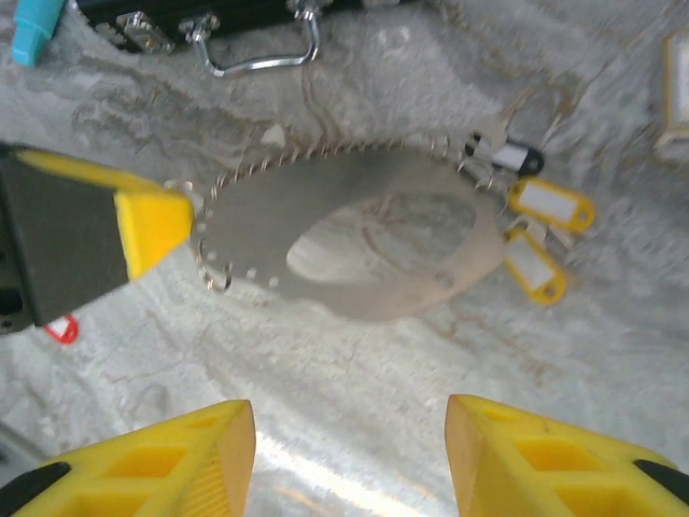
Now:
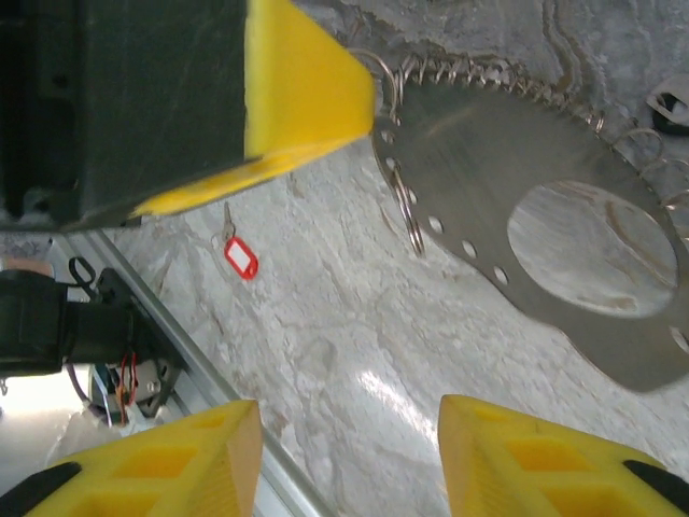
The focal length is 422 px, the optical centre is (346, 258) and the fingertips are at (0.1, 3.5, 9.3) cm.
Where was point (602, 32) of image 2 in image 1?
[343, 104]
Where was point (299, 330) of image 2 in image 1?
[130, 381]
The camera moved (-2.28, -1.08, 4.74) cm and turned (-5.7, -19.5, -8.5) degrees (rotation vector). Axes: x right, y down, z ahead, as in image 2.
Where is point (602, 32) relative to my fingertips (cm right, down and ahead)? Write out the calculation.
In image 1: (343, 104)
Lens distortion: small
Corrected for the turn = (343, 104) rotated by (5.7, 19.5, 8.5) degrees = (525, 54)
Shift in x = 525 − 602 = -77 px
Pixels from centre = 525 − 346 = 179 px
Depth = (focal length × move right − pixels from centre × move ahead) ÷ shift = (422 × (-2.28) − 179 × 4.74) ÷ (-77) = (-962.16 − 848.46) ÷ (-77) = -1810.62 ÷ (-77) = 23.5 cm
Right of the camera ≈ 14.5 cm
Down from the camera ≈ -12.8 cm
From the fingertips = (right, down, depth) − fingertips = (14.5, -12.8, 23.5) − (0.1, 3.5, 9.3) = (14.4, -16.3, 14.2) cm
Would closing now pinch that exact spot? no
